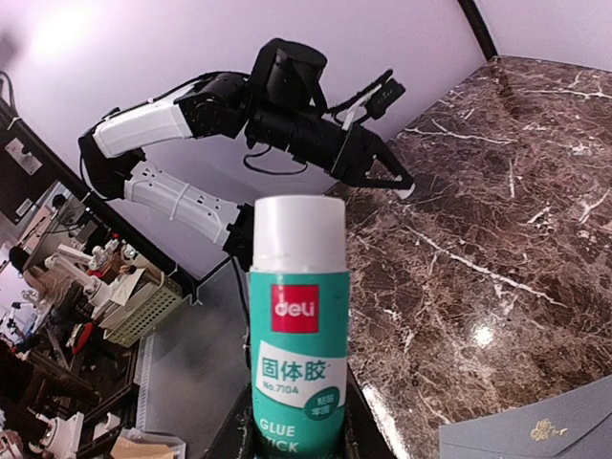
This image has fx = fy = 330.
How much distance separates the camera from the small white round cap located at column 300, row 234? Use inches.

2.7 inches

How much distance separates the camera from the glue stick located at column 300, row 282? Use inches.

2.6 inches

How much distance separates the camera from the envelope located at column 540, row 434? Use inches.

7.8 inches

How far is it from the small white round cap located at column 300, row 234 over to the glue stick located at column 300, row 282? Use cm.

1.0 centimetres

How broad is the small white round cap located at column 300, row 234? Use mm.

20 millimetres

